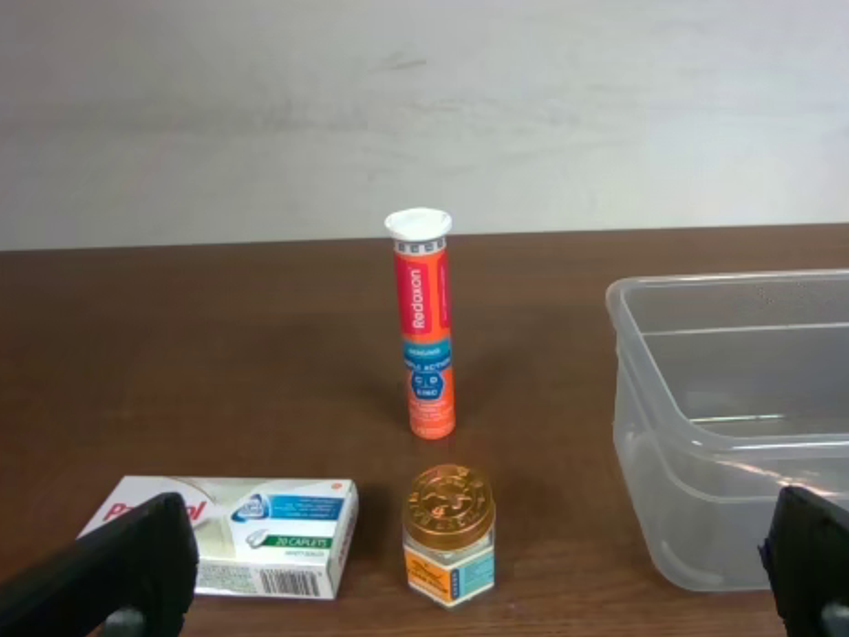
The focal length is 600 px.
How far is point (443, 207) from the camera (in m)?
0.612
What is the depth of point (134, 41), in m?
0.521
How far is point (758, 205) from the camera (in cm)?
62.8
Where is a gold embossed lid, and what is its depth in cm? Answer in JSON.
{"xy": [451, 513], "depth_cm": 24.5}
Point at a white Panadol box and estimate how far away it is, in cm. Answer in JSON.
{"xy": [271, 524], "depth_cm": 26.6}
